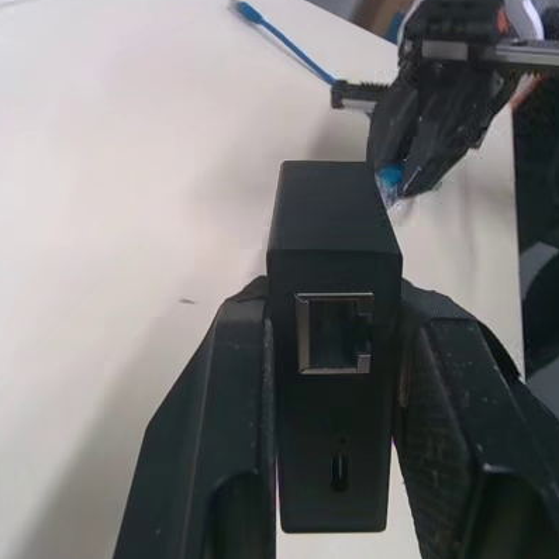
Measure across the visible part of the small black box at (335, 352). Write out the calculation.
Real size ≈ 6.7 cm
Endpoints: (335, 162), (335, 531)
Size in pixels = 531 − 162 = 369 px
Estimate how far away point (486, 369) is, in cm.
6.7
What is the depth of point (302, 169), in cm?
10.8
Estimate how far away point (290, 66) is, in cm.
44.6
